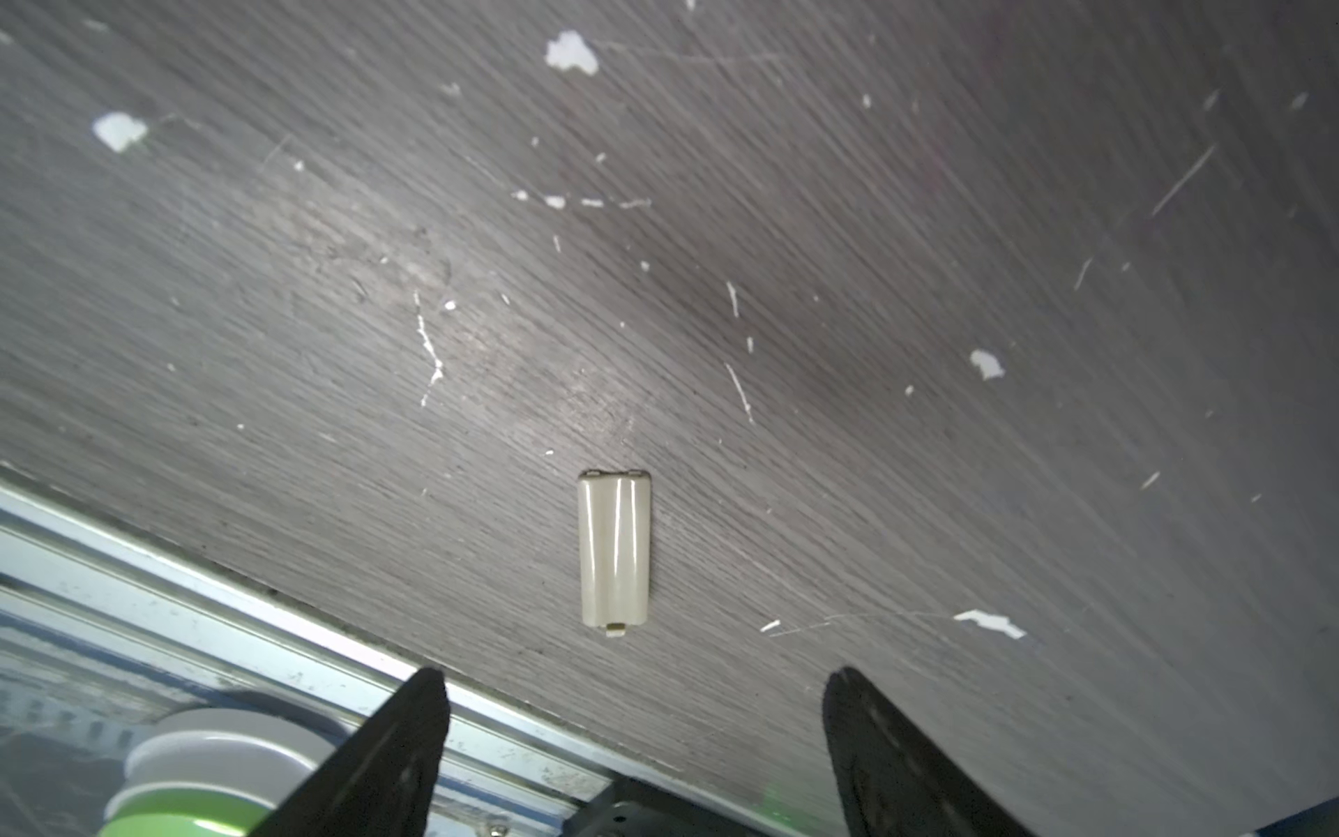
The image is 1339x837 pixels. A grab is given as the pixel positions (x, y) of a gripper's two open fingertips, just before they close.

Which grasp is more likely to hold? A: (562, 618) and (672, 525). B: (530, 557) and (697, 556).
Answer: B

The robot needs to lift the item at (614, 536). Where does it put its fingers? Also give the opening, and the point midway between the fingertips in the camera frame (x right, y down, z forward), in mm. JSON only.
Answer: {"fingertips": [[550, 555], [678, 552]], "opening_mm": 45, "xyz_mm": [-9, 43, 165]}

